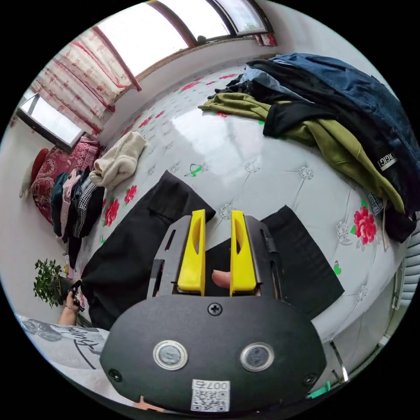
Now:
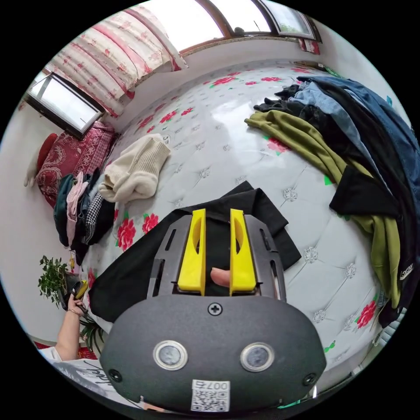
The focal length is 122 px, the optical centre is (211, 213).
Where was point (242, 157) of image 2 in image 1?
[196, 129]
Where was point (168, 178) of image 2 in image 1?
[144, 159]
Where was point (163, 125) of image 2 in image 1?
[141, 129]
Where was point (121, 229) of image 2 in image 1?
[108, 210]
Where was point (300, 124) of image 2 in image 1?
[237, 96]
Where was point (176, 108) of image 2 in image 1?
[151, 114]
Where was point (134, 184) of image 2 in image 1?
[117, 165]
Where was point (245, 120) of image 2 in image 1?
[199, 107]
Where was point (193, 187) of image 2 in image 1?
[161, 157]
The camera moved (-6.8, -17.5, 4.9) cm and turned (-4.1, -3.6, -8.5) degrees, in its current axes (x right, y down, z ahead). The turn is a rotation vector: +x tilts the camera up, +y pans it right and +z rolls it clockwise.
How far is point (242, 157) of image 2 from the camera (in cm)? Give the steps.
Same point in image 1: (196, 129)
Lens distortion: too large to triangulate
Estimated depth ≈ 29.8 cm
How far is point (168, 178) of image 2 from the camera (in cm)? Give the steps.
Same point in image 1: (144, 159)
Lens distortion: too large to triangulate
Estimated depth ≈ 38.4 cm
